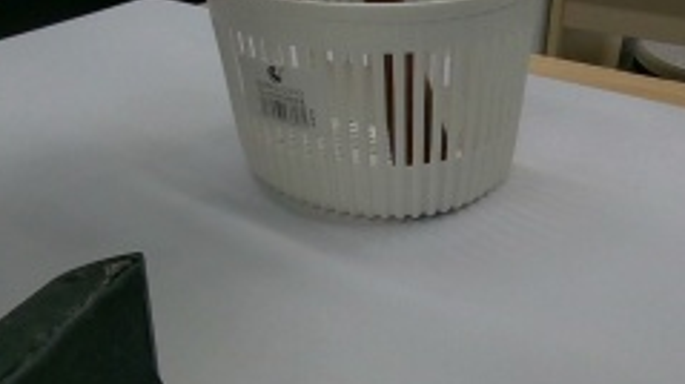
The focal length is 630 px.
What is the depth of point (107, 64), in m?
0.484
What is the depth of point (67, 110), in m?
0.414
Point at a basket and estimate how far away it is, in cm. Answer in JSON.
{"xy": [376, 87], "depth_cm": 25.2}
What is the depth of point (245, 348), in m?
0.230
